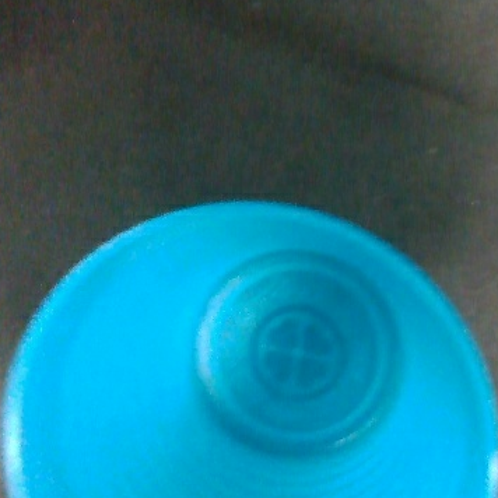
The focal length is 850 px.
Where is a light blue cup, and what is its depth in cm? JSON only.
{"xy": [245, 371], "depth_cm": 21.5}
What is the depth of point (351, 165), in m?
0.217
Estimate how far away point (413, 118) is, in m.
0.216
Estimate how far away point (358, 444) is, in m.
0.207
